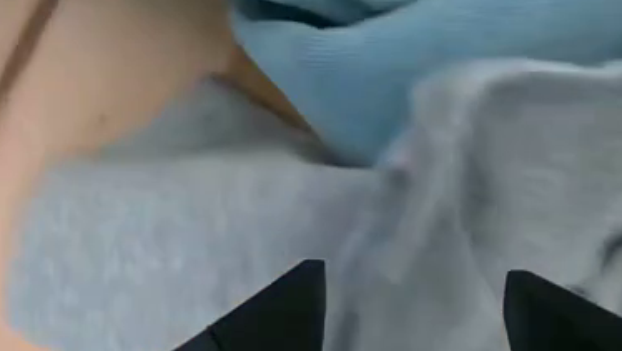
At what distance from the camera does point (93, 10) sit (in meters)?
0.17

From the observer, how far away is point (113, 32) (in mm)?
169

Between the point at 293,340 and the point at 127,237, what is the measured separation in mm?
109

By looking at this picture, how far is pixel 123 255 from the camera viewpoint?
173mm

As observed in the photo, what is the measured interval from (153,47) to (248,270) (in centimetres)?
7.4

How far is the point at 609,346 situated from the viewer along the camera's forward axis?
6.5cm

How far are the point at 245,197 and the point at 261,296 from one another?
81mm

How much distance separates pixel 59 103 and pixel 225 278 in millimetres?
72

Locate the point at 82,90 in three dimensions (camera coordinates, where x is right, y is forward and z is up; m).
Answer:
(-0.068, 0.171, 0.025)

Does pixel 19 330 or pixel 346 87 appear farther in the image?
pixel 19 330

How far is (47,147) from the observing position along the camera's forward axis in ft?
0.56

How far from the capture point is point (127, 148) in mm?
173

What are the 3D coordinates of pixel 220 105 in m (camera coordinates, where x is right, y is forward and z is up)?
(-0.028, 0.175, 0.022)

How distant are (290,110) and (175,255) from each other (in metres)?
0.06

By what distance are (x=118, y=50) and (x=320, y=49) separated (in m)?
0.07

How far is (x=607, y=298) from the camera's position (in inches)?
7.39

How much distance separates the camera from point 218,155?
0.552 feet

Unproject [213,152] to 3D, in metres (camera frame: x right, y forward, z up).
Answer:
(-0.029, 0.170, 0.007)

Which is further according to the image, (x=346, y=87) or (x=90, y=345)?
(x=90, y=345)

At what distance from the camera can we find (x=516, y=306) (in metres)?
0.09

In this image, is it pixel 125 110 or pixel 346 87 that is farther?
pixel 125 110
